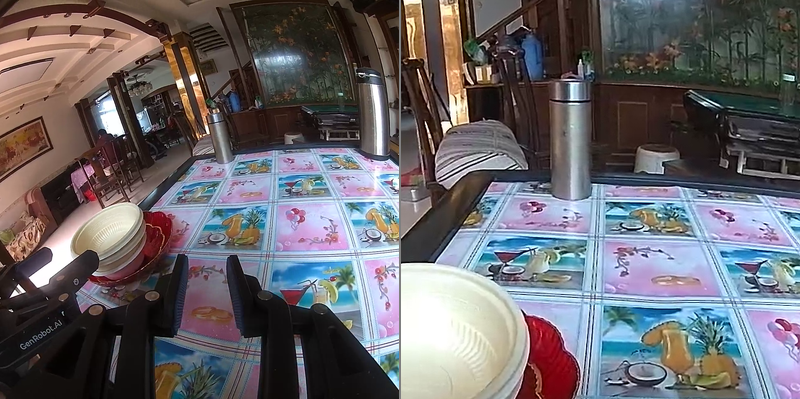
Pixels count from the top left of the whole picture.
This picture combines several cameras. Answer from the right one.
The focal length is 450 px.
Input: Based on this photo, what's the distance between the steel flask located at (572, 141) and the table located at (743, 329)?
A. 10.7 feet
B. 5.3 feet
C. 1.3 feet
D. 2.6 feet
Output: C
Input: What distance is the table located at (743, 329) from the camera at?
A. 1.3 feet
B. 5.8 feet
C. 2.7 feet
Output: A
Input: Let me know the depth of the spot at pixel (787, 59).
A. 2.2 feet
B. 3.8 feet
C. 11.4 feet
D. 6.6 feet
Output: C
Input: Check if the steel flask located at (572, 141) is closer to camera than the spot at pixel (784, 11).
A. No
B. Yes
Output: B
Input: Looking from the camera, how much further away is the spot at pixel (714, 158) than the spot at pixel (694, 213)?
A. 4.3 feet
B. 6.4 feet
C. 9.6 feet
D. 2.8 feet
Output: B
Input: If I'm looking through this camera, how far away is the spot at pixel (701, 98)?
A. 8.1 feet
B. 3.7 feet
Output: A
